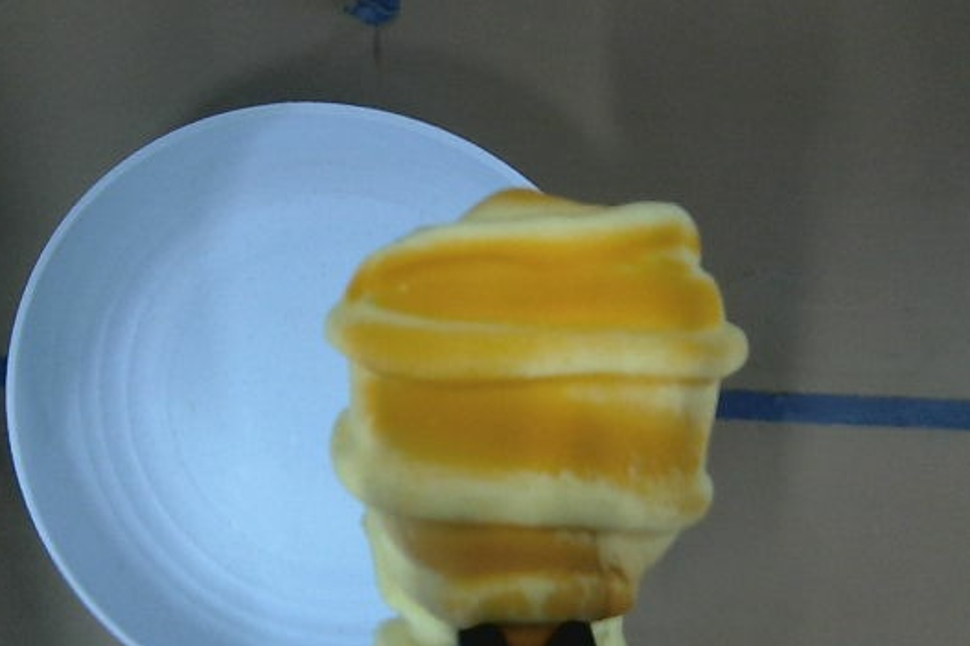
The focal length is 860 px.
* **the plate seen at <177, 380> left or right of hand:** left
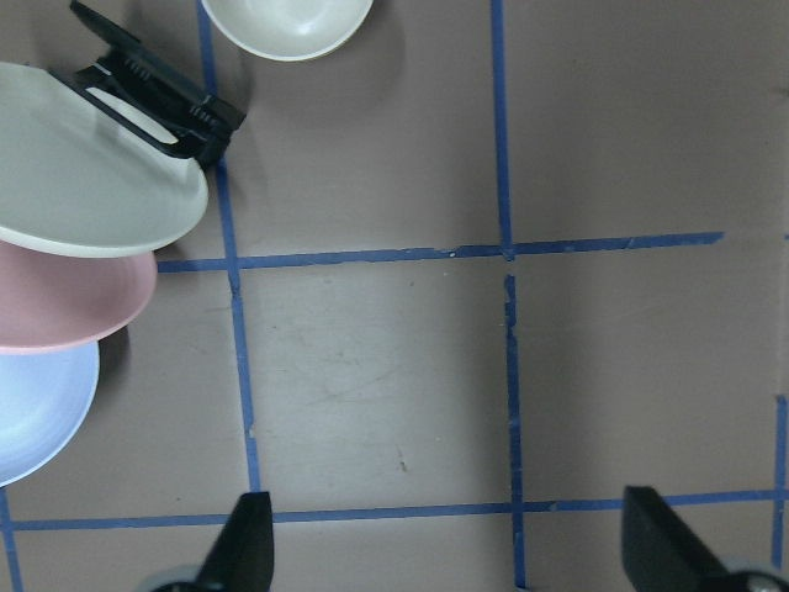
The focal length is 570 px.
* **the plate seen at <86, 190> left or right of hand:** left
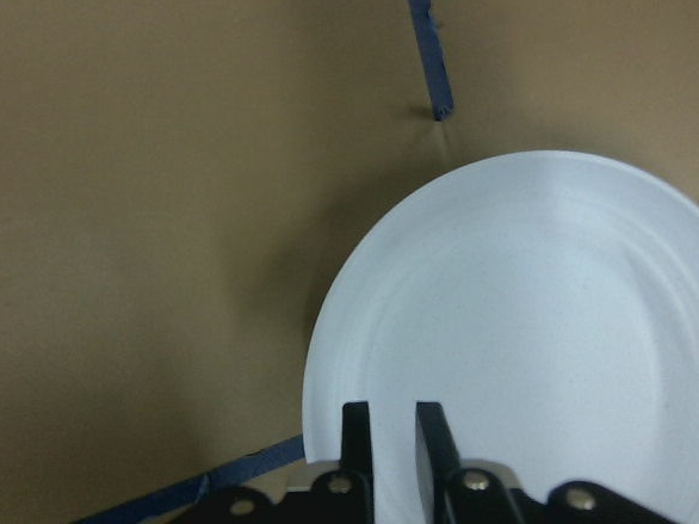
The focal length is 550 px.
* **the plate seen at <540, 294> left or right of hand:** right
